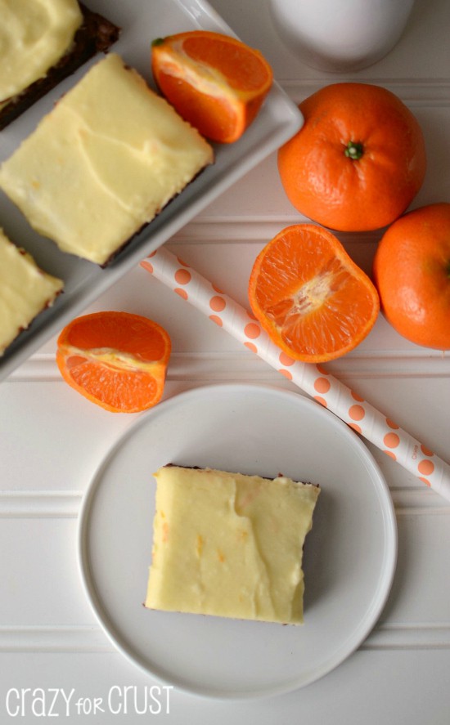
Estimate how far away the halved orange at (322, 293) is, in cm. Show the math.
Endpoints: (266, 244), (352, 350)
True size ~ 5.6 cm
Size in pixels = sqrt((352 - 266)**2 + (350 - 244)**2) = 136 px
Focal length ~ 1310 px
Distance = focal length * true size / size in pixels = 1310 * 5.6 / 136 = 53.9 cm
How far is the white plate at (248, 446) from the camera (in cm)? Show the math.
Endpoints: (78, 541), (398, 541)
True size ~ 13.7 cm
Size in pixels = 398 - 78 = 320 px
Distance = focal length * true size / size in pixels = 1310 * 13.7 / 320 = 56.1 cm
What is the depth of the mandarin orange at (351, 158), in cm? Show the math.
Endpoints: (351, 83), (351, 232)
True size ~ 6.0 cm
Size in pixels = 232 - 83 = 149 px
Distance = focal length * true size / size in pixels = 1310 * 6.0 / 149 = 52.8 cm
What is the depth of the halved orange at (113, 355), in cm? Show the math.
Endpoints: (56, 360), (169, 360)
True size ~ 4.8 cm
Size in pixels = 169 - 56 = 113 px
Distance = focal length * true size / size in pixels = 1310 * 4.8 / 113 = 55.6 cm
